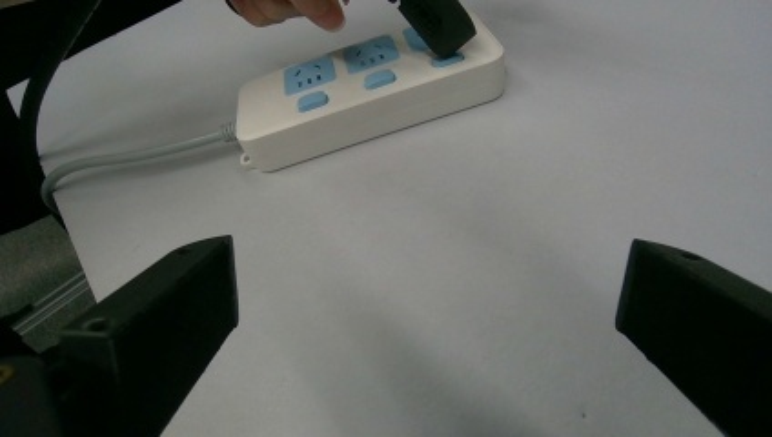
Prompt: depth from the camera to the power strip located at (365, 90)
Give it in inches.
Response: It's 9.1in away.

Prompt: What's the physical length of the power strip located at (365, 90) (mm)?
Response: close to 161mm

